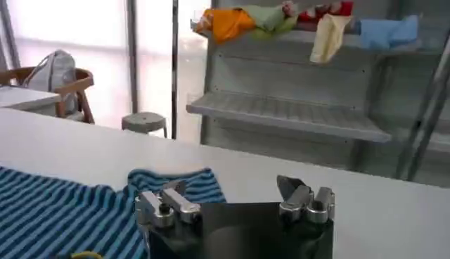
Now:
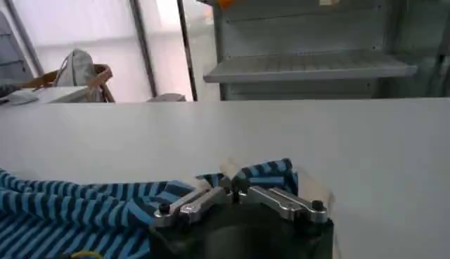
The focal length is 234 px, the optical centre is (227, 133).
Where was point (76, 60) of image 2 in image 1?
[58, 60]
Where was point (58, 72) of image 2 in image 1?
[35, 69]
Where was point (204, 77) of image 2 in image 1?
[188, 107]
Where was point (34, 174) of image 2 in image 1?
out of view
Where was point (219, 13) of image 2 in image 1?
[213, 47]
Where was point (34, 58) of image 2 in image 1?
[12, 48]
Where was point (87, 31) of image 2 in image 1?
[77, 34]
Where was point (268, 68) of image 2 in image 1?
[252, 109]
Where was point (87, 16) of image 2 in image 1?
[80, 20]
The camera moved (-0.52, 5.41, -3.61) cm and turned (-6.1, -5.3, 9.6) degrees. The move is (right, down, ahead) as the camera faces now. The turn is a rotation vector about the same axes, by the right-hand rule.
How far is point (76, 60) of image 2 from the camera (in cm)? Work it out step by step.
Match in image 1: (58, 60)
Lens distortion: small
Corrected for the turn = (58, 60) rotated by (6.1, 5.3, -9.6) degrees = (73, 64)
Parallax in y = 64 − 60 = 4 px, too small to triangulate
Depth by eye ≈ 157.4 cm
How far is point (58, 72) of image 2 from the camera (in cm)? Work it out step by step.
Match in image 1: (35, 69)
Lens distortion: small
Corrected for the turn = (35, 69) rotated by (6.1, 5.3, -9.6) degrees = (55, 77)
Parallax in y = 77 − 72 = 5 px, too small to triangulate
Depth by eye ≈ 162.8 cm
